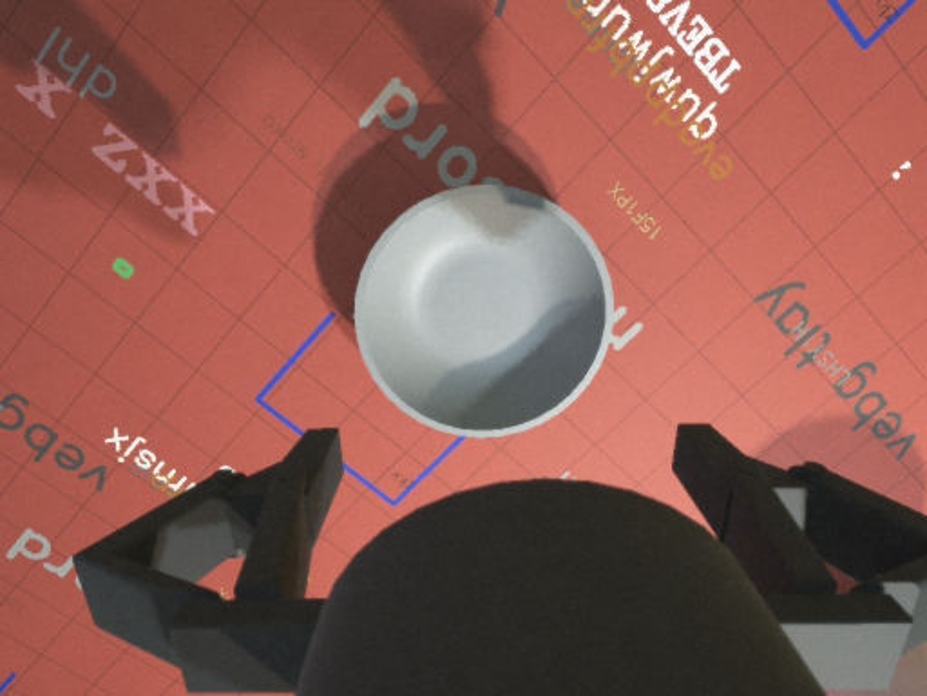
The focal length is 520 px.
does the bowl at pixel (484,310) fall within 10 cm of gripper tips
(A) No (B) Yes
(B)
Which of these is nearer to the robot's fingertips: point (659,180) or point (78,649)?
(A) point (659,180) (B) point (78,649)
(A)
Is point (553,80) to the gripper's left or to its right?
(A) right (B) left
(A)
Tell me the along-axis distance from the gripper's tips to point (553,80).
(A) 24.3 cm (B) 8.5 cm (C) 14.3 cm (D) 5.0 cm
(B)
